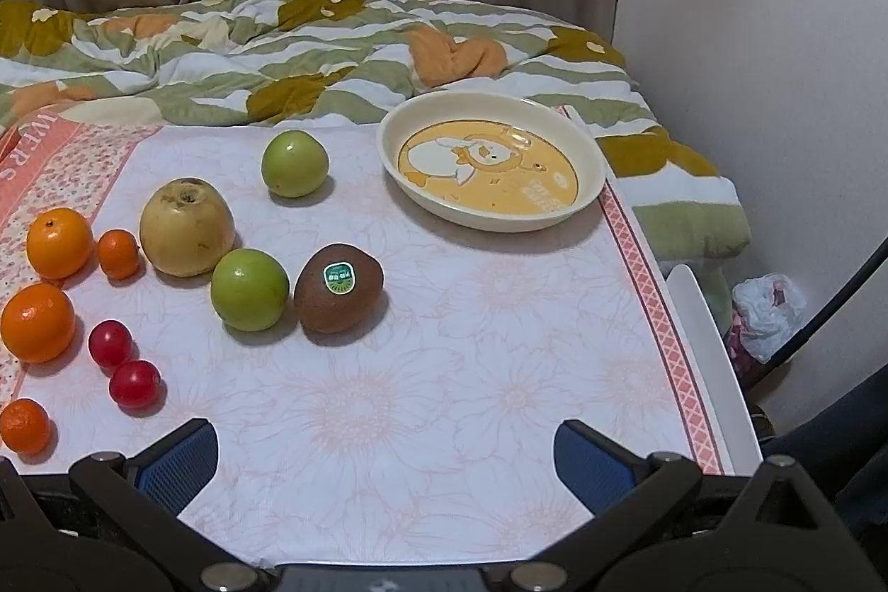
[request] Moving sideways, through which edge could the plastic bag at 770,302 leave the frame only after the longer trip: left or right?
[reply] Left.
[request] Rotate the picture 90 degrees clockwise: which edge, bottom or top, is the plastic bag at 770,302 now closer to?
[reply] Bottom.
